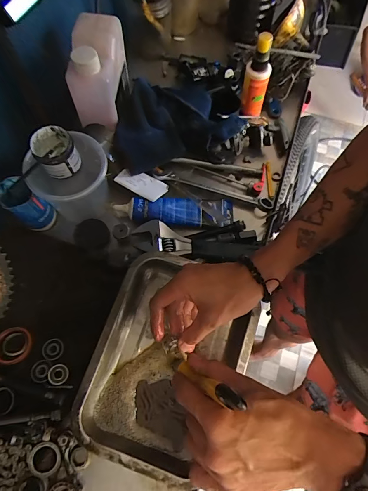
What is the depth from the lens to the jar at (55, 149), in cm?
41.2
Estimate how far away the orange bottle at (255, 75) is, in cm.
53.4
